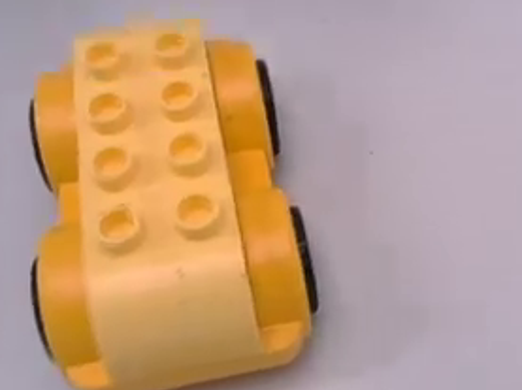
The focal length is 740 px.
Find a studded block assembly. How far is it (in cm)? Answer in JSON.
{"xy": [170, 279], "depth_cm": 14.7}
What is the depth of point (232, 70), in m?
0.18
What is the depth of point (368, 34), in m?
0.23
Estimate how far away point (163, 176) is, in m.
0.16
